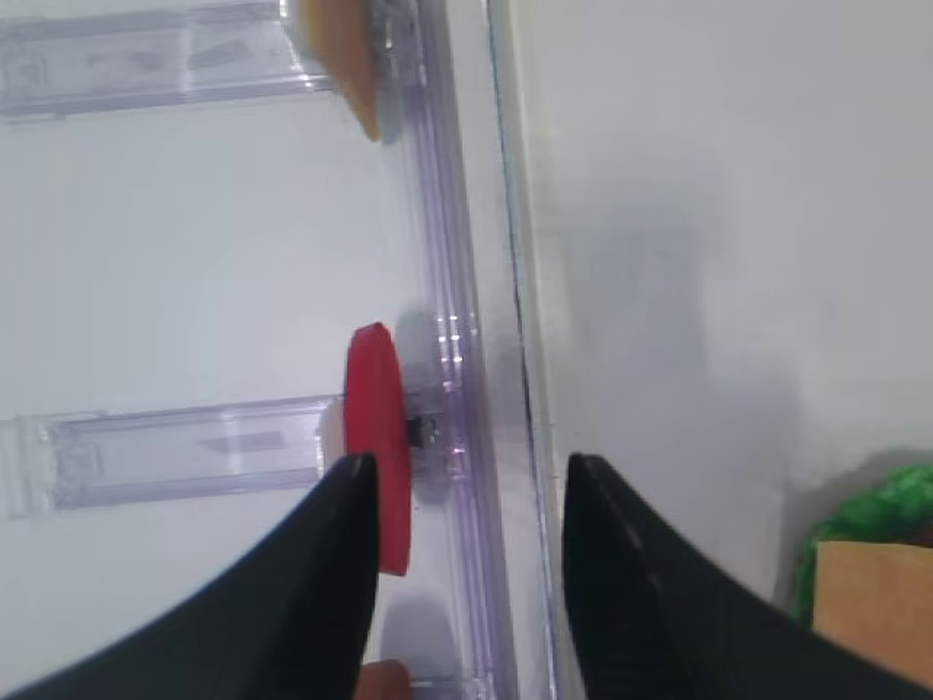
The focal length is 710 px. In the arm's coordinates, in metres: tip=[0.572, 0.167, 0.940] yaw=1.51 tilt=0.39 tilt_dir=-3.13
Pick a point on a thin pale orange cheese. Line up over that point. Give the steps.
Thin pale orange cheese: pixel (872, 605)
Going straight down, the gripper lands at: (478, 395)
Error right in the image ~ 0.124 m
Error up in the image ~ -0.062 m
Image right, in the arm's axes = (cos(yaw), sin(yaw)) = (cos(1.51), sin(1.51)) = (0.061, 0.998)
Image up, in the arm's axes = (-sin(yaw), cos(yaw)) = (-0.998, 0.061)
Move = error right * image right + error up * image up = 0.124 * (0.061, 0.998) + (-0.062) * (-0.998, 0.061) = (0.069, 0.120) m
New position = tip + move = (0.572, 0.167) + (0.069, 0.120) = (0.641, 0.287) m
Distance to move = sqrt(0.069**2 + 0.120**2) = 0.138 m
Already lined up (within 0.02 m)? 0.138 >= 0.02, so no
